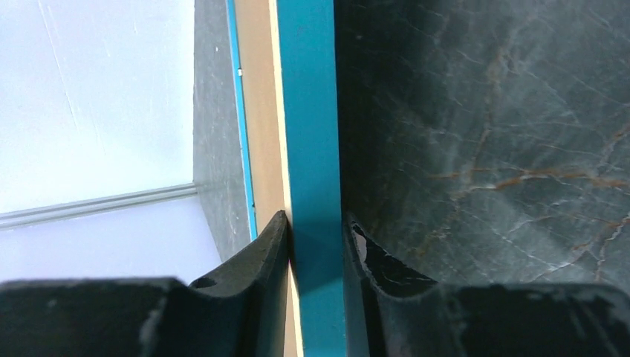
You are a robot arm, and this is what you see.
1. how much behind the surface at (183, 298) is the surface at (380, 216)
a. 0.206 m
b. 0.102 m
a
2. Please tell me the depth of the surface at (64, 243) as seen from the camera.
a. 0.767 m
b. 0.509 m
a
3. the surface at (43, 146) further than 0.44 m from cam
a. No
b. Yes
b
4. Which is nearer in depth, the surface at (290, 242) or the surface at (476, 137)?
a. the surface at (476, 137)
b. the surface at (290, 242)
b
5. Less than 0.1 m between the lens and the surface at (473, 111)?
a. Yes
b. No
b
